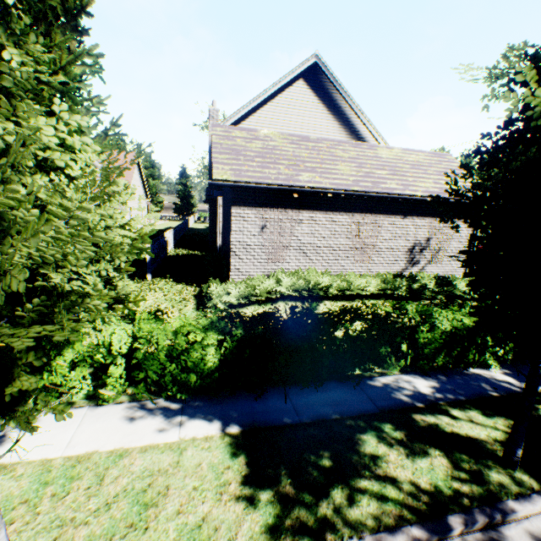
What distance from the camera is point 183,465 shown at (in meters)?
4.21

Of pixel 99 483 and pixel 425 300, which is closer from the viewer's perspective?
pixel 99 483

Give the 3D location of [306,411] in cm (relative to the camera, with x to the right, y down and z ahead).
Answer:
(73, 288, 553)

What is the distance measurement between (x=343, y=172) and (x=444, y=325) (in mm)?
6205

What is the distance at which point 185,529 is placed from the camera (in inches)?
133

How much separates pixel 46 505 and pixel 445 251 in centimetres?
1325

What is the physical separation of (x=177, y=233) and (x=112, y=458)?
62.1ft

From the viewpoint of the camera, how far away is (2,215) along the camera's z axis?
200 centimetres

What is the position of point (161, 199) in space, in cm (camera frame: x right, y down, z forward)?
(-2386, -1550, 5941)

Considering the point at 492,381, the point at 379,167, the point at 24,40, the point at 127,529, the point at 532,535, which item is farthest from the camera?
the point at 379,167

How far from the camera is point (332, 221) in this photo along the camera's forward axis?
974cm

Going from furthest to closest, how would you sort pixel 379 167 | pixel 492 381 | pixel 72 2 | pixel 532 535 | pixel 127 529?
pixel 379 167, pixel 492 381, pixel 72 2, pixel 532 535, pixel 127 529

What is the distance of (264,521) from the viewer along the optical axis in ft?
11.5

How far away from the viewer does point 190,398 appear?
572cm

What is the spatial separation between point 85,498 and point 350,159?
11.9 m

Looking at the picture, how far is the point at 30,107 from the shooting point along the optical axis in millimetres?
1699

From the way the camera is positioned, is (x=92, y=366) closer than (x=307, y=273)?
Yes

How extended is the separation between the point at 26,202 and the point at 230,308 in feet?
24.7

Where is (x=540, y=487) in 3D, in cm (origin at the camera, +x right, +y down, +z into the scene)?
(415, 333, 416)

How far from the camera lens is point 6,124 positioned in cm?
206

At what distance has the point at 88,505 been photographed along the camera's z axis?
11.7ft

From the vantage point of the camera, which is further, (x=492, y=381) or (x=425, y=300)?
(x=425, y=300)

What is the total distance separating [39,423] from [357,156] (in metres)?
12.4
